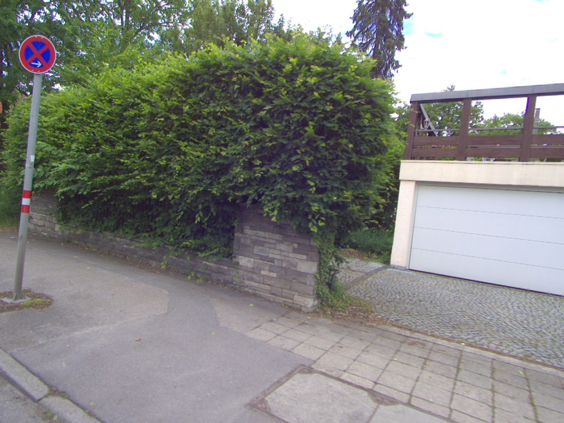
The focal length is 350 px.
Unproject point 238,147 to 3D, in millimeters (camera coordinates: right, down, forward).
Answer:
(-622, -879, 4981)

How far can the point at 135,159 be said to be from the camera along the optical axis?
6.09 m

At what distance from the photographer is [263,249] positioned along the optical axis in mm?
5499

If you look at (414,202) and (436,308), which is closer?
(436,308)

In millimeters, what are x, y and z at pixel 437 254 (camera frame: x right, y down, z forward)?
(4410, 1164, 9822)

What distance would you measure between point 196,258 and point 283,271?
1779 millimetres

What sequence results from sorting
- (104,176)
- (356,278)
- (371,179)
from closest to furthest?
(371,179) < (104,176) < (356,278)

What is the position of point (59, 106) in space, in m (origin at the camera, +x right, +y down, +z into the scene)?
(-4.61, -2.09, 7.23)

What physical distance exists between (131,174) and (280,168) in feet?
11.0

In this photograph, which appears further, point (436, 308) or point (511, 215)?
point (511, 215)

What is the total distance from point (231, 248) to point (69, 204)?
16.6 feet

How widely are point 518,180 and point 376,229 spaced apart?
21.0ft

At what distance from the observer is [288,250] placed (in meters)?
5.24

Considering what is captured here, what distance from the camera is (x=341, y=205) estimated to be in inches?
180

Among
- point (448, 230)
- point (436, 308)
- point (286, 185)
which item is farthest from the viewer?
point (448, 230)

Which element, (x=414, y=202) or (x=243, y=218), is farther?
(x=414, y=202)

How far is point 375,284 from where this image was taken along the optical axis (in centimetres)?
770

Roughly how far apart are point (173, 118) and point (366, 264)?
7.17 m

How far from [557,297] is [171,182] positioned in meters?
9.12

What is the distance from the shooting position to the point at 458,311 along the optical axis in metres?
6.16

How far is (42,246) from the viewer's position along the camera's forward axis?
7.53 m

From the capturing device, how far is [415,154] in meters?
10.1

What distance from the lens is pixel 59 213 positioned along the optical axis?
8.46 m
